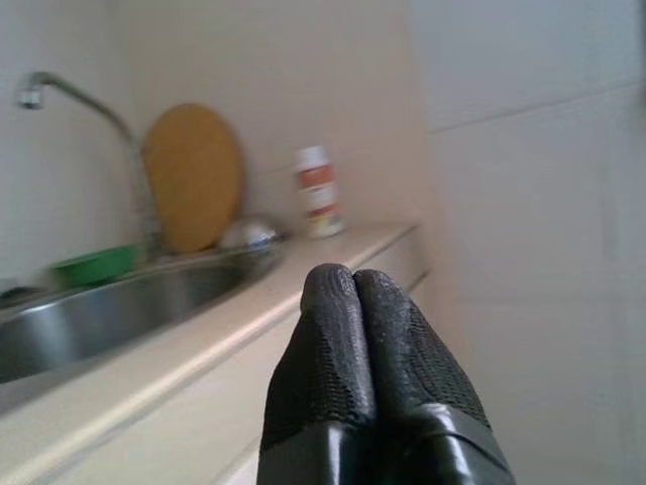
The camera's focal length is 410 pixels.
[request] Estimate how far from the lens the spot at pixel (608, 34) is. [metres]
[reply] 0.418m.
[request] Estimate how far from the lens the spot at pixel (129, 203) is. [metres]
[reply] 0.845m.
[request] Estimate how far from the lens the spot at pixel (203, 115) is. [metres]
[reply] 0.762m.
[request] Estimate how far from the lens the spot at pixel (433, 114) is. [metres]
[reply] 0.541m.
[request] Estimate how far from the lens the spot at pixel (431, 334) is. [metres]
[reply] 0.070m.
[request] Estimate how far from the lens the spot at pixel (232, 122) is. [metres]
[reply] 0.745m.
